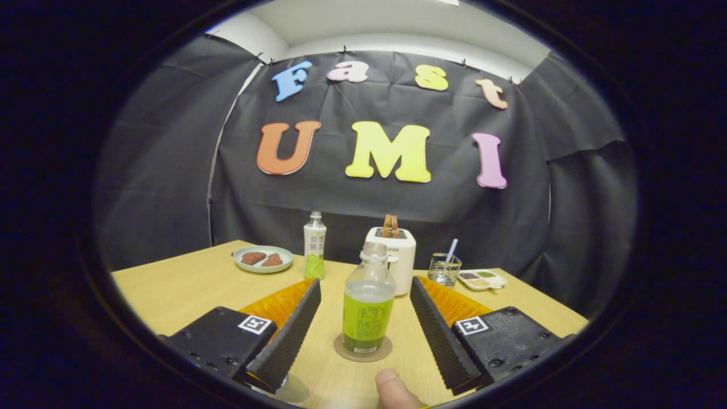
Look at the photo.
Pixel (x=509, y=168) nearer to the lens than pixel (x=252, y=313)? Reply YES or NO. NO
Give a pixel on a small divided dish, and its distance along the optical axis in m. (x=481, y=279), 0.444 meters
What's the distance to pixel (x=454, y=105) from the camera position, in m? 0.688 meters
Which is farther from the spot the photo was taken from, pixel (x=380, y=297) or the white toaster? the white toaster
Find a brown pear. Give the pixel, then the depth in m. I can't see the brown pear here.
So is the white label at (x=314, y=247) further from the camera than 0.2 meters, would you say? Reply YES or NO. YES
